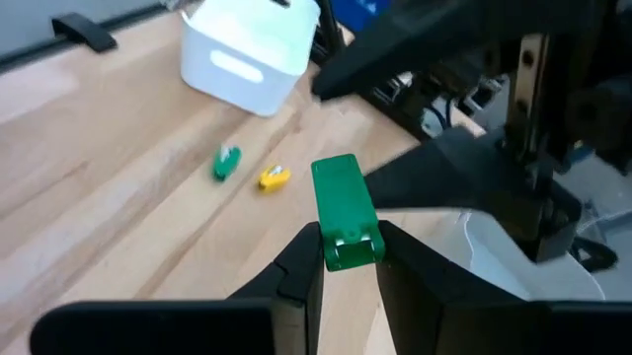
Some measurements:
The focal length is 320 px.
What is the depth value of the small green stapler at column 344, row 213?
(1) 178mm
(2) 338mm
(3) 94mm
(3)
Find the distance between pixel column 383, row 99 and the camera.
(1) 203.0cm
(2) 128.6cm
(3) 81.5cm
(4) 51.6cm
(4)
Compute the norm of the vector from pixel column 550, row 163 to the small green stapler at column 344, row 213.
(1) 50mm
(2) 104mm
(2)
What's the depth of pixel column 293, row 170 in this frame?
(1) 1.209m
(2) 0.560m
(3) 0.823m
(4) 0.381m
(4)
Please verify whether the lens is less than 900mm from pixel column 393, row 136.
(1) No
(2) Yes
(2)
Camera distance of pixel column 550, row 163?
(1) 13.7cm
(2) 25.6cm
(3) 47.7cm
(1)
